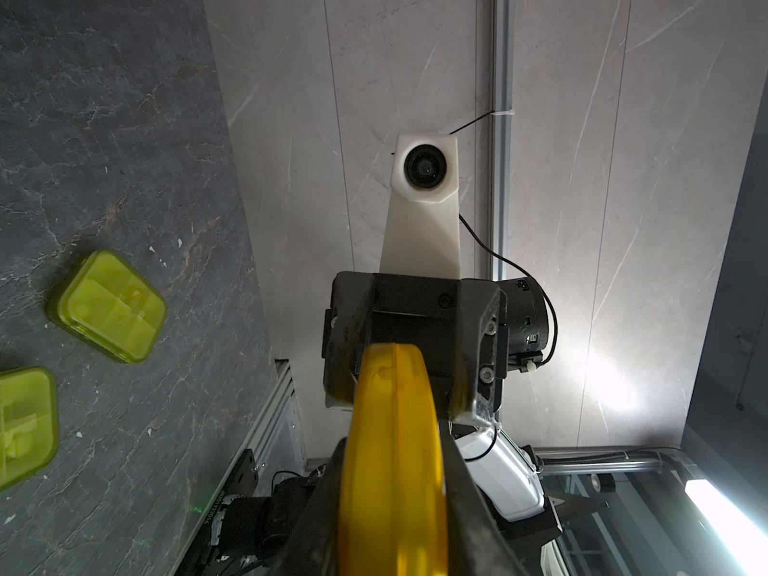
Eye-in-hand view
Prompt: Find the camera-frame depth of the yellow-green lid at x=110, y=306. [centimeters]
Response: 28.6cm.

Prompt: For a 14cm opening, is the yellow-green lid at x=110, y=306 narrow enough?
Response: Yes.

